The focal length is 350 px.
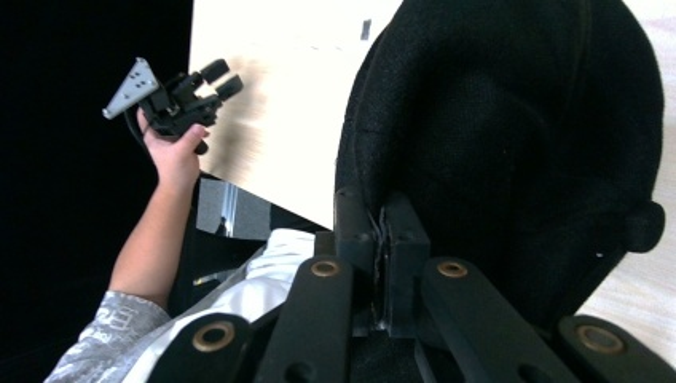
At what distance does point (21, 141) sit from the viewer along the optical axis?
1.010 m

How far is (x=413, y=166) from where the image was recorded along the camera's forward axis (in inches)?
4.70

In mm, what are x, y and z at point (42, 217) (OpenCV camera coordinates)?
(-961, 87, 1119)

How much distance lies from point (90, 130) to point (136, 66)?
2.892 feet

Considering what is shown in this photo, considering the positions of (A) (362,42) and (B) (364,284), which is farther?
(A) (362,42)

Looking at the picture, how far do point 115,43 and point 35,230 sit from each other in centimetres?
65.8

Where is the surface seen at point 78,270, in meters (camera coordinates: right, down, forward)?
(-0.952, 0.292, 1.266)

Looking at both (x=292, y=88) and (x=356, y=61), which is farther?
(x=292, y=88)

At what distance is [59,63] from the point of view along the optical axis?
101.2 cm

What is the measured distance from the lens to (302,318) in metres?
0.059

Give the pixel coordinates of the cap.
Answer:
(510,120)

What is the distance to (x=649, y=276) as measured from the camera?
10.69 inches

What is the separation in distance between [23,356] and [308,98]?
1261 millimetres

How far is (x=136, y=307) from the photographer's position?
1.719ft

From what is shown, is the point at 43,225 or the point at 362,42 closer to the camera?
the point at 362,42

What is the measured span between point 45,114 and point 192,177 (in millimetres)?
848

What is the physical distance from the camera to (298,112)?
490mm

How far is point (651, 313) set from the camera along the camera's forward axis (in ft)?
0.899
